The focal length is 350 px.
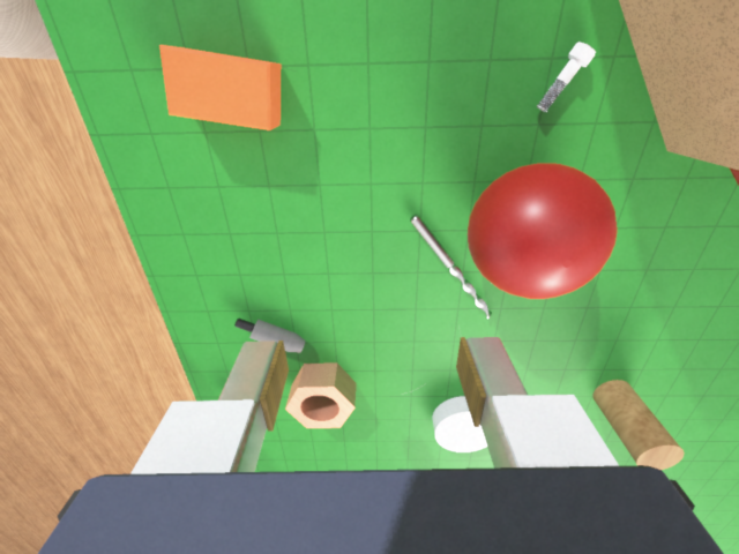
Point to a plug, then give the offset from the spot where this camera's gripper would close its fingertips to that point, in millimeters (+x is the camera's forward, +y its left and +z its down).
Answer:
(271, 334), offset (82, 58, 7)

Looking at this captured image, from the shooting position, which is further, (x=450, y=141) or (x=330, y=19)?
(x=450, y=141)

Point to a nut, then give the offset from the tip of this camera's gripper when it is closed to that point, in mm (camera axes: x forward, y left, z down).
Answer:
(319, 405), offset (115, 35, 61)

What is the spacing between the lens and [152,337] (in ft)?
4.746

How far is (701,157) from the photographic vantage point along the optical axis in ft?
0.460

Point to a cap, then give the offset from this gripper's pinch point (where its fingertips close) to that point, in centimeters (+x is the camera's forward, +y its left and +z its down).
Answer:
(456, 427), offset (11.7, -5.9, 7.6)

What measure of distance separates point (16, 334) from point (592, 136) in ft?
6.746

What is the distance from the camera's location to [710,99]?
0.120 meters

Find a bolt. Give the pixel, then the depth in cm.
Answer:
(567, 73), 13.9 cm

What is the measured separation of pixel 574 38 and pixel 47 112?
1403 millimetres

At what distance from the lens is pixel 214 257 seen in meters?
0.190

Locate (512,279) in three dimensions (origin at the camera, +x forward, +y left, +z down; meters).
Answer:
(0.137, -0.056, 0.001)

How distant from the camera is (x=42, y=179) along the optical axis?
111.9cm

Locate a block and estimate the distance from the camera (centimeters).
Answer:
(222, 88), 13.2 centimeters

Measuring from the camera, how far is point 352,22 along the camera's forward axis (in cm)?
13.6

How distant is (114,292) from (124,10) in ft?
4.913

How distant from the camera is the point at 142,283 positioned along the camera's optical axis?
1312 mm

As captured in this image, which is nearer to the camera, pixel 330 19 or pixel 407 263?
pixel 330 19

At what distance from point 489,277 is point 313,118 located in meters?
0.104

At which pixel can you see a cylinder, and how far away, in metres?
(636,426), 0.204 metres

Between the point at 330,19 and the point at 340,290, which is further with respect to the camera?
the point at 340,290

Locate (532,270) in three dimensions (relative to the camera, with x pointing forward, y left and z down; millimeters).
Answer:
(129, -61, -2)

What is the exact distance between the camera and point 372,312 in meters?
0.207
